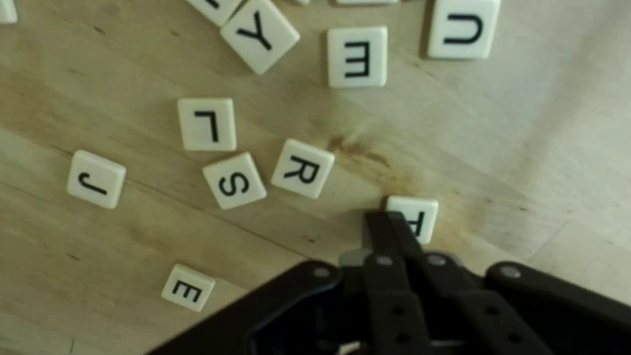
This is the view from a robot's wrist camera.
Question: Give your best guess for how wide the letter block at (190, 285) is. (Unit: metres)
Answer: 0.019 m

